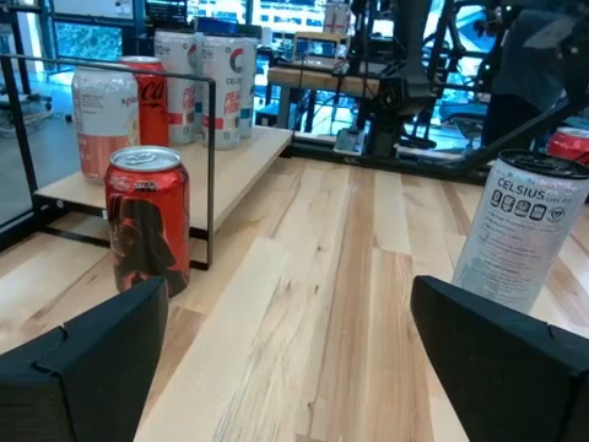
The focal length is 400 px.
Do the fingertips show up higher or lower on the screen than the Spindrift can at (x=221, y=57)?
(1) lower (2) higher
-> 1
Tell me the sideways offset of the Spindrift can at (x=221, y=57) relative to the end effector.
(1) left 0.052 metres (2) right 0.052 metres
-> 1
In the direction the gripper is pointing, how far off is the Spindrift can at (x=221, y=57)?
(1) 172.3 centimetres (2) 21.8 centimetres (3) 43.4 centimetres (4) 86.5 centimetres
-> 3
